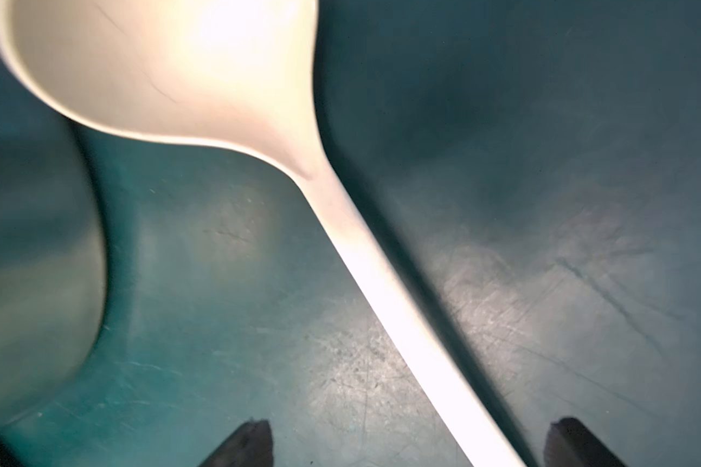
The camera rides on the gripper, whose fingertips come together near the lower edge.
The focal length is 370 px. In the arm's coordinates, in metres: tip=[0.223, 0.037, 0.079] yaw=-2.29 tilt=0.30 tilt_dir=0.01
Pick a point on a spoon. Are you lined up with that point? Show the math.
Spoon: at (154, 32)
Going straight down, the gripper lands at: (434, 331)
Offset right in the picture ≈ -0.089 m
Offset up in the picture ≈ 0.105 m
Picture right, in the arm's axes = (cos(yaw), sin(yaw)) = (cos(-2.29), sin(-2.29)) = (-0.659, -0.752)
Picture up, in the arm's axes = (-sin(yaw), cos(yaw)) = (0.752, -0.659)
Move = offset right × picture right + offset up × picture up = -0.089 × (-0.659, -0.752) + 0.105 × (0.752, -0.659) = (0.138, -0.002) m
Target = tip + move = (0.223, 0.037) + (0.138, -0.002) = (0.361, 0.035) m
Distance to move = √(0.138² + (-0.002)²) = 0.138 m
Lined up (within 0.02 m)? 0.138 ≥ 0.02, so no
